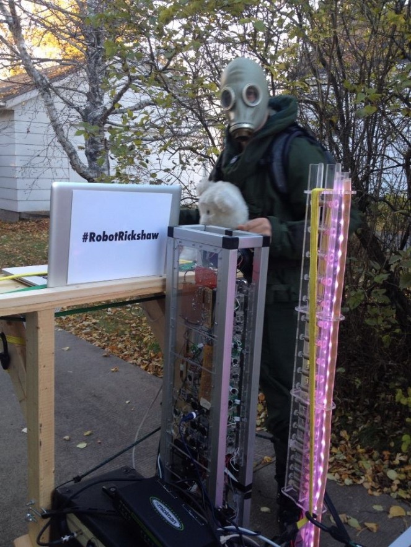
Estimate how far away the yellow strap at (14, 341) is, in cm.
213.1
